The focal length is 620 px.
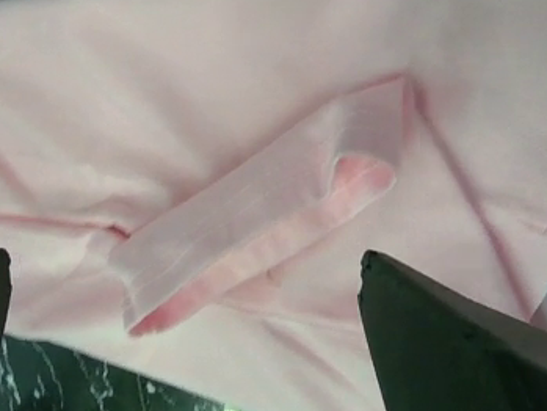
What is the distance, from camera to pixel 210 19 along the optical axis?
23.9cm

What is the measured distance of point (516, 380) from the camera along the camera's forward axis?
8.3cm

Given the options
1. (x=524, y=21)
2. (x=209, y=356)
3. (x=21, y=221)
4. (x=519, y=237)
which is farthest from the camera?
(x=21, y=221)

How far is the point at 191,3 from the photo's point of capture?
240mm

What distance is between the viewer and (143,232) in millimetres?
286

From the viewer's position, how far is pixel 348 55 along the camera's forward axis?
8.66 inches

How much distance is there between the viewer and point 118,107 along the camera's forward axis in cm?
28.3

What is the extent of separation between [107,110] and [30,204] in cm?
10.0

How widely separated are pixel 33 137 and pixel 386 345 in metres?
0.254

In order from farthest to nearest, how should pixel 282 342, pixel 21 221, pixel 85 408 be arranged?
pixel 85 408
pixel 21 221
pixel 282 342

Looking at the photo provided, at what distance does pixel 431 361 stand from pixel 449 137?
12.2cm

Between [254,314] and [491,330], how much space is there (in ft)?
0.669

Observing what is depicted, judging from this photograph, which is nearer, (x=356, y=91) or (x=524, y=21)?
(x=524, y=21)

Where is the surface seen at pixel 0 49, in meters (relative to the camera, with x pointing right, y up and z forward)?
(-0.144, 0.083, 0.307)

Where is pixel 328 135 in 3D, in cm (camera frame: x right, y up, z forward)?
(1.9, 2.5, 22.6)

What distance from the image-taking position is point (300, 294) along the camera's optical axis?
0.909ft

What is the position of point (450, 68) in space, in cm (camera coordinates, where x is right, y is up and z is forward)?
(5.6, 4.4, 20.6)

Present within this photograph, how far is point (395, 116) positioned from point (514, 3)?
4.8 cm

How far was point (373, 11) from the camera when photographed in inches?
8.23

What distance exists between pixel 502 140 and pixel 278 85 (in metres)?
0.081

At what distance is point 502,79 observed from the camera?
0.656 feet

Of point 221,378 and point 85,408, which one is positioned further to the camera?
point 85,408
